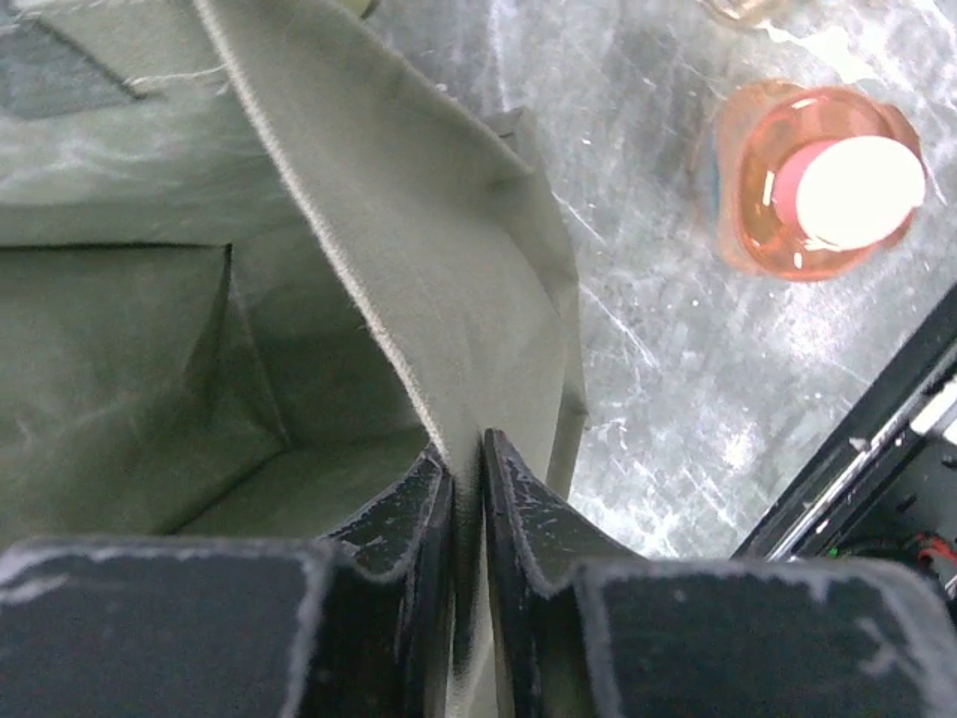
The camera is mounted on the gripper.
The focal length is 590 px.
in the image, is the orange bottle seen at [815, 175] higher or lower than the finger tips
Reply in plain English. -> In the image, the orange bottle seen at [815, 175] appears higher than the finger tips.
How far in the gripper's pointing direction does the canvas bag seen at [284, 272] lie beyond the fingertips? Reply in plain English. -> Roughly 0.243 metres ahead of the tips.
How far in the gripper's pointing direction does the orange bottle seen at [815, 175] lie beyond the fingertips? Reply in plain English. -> Estimated 0.061 metres.
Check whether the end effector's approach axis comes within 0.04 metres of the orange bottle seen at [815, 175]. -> No.
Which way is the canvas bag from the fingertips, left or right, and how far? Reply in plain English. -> 0.145 metres to the left, roughly.
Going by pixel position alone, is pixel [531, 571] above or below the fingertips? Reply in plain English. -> Pixel [531, 571] appears below the fingertips in the 2D image.
